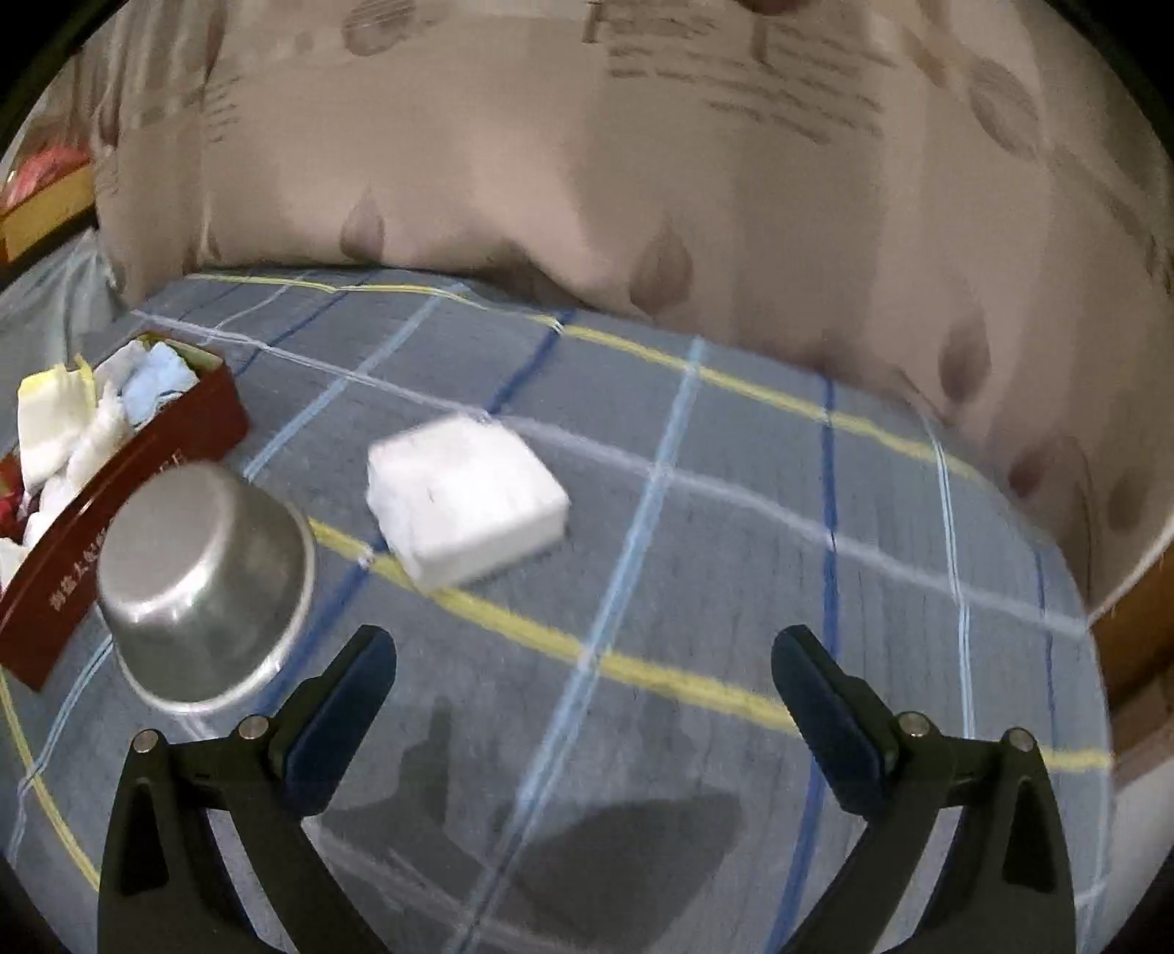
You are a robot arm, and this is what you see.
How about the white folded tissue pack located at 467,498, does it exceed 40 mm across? Yep
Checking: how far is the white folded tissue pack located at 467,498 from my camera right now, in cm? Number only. 17.9
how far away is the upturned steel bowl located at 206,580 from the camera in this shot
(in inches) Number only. 4.7
